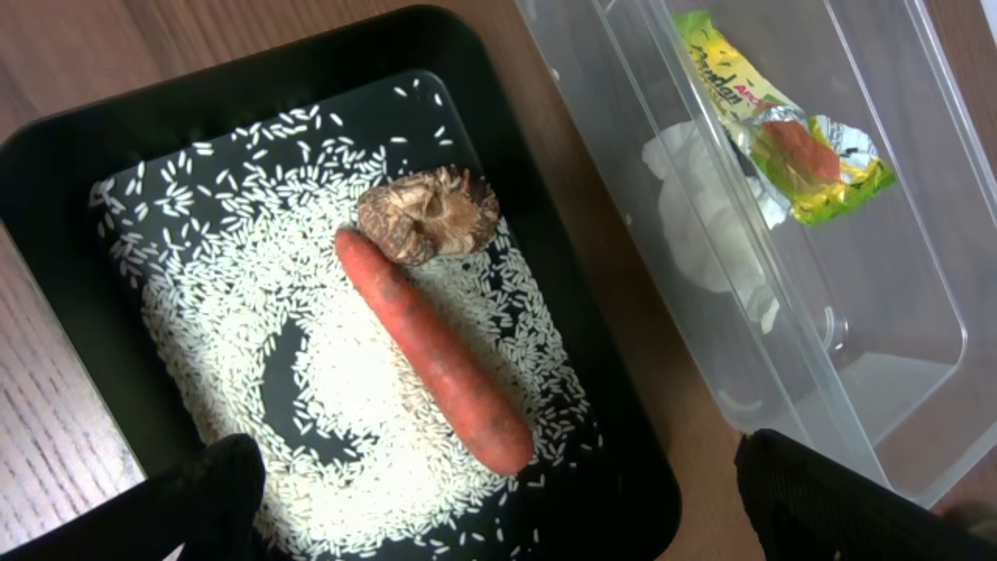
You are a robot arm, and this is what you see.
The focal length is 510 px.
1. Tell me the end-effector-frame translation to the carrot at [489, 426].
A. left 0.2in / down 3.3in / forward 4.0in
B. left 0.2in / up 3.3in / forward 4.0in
A.
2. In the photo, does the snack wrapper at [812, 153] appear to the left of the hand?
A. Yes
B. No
B.
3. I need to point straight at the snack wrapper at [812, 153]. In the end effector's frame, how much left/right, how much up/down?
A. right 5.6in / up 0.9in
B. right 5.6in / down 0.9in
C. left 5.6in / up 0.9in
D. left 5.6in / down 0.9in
A.
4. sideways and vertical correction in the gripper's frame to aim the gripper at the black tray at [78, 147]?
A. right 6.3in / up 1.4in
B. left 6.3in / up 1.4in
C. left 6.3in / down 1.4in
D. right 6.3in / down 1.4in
B.
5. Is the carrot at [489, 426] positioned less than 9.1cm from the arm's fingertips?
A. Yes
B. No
B.
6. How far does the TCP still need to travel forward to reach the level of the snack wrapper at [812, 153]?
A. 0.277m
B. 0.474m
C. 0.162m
C.
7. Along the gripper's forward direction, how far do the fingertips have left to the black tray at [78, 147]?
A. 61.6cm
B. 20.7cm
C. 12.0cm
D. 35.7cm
C.
